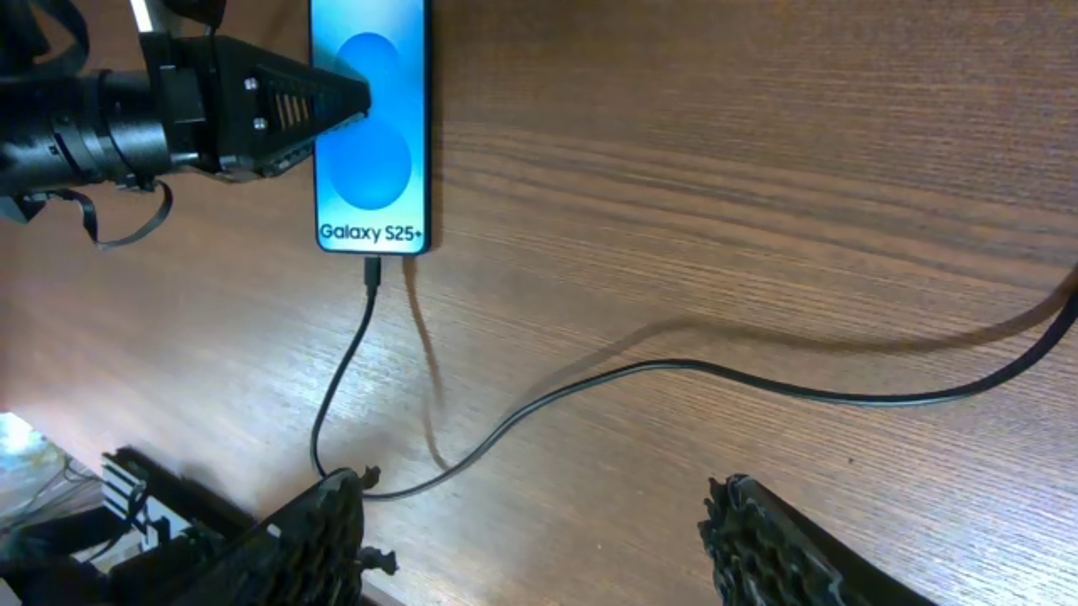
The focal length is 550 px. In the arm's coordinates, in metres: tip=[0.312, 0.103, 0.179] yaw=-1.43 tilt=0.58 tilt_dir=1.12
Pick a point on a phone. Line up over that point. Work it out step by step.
Phone: at (368, 32)
Going straight down, the gripper lands at: (728, 334)
Gap right in the picture ≈ -0.218 m
Gap up in the picture ≈ 0.170 m
Picture right, in the arm's axes = (cos(yaw), sin(yaw)) = (cos(-1.43), sin(-1.43)) = (0.140, -0.990)
Picture up, in the arm's axes = (-sin(yaw), cos(yaw)) = (0.990, 0.140)
Move = gap right × picture right + gap up × picture up = -0.218 × (0.140, -0.990) + 0.170 × (0.990, 0.140) = (0.138, 0.240) m
New position = tip + move = (0.312, 0.103) + (0.138, 0.240) = (0.450, 0.343) m
Distance to move = √(0.138² + 0.240²) = 0.277 m
Already lined up (within 0.02 m)? 0.277 ≥ 0.02, so no
